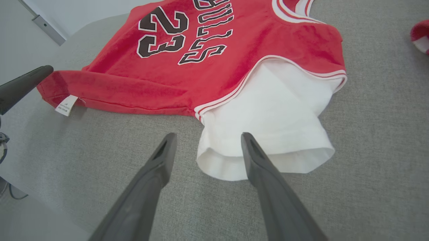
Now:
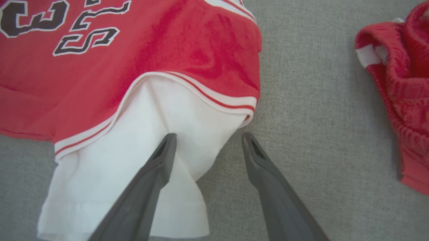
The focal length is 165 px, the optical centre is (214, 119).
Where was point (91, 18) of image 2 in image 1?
[203, 42]
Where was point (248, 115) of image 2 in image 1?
[343, 78]
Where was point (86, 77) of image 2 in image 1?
[209, 72]
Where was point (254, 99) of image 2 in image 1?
[344, 71]
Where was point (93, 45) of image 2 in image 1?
[209, 55]
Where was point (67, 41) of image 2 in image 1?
[188, 55]
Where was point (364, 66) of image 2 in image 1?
[423, 51]
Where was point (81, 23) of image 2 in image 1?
[196, 45]
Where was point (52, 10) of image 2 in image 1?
[173, 40]
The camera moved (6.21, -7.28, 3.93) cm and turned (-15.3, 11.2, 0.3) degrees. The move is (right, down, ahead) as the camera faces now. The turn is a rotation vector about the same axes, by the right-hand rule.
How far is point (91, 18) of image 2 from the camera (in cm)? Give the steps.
Match in image 1: (203, 42)
Lens distortion: too large to triangulate
Depth by eye ≈ 15.6 cm
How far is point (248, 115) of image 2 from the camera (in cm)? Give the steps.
Match in image 1: (343, 78)
Lens distortion: small
Without the rotation = (343, 78) rotated by (15.3, -11.2, -0.3) degrees = (307, 35)
Disparity in y = 35 - 115 = -80 px
Pixels from centre = 35 - 119 = -84 px
Depth = (focal length × move down - pixels from centre × move ahead) / disparity = (165 × (-7.28) - (-84) × 3.93) / (-80) = (-1201.2 - (-330.12)) / (-80) = -871.08 / (-80) = 10.9 cm
